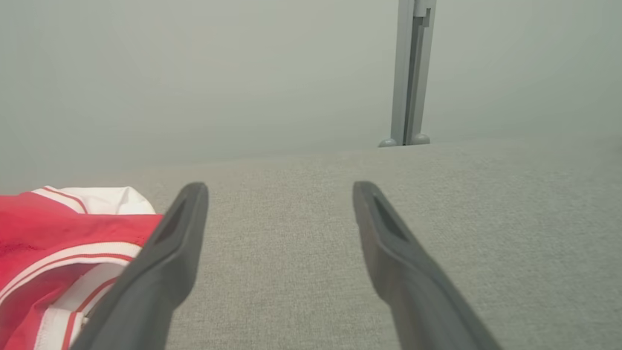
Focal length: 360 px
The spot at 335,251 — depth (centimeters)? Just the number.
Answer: 29.2
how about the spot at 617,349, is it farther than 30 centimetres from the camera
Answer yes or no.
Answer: no
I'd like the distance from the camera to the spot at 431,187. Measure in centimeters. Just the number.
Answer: 37.1
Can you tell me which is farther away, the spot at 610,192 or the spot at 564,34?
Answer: spot at 564,34
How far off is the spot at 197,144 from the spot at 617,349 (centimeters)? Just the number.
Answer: 71.6
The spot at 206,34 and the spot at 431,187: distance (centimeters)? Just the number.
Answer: 51.2
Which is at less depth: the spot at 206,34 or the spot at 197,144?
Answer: spot at 206,34
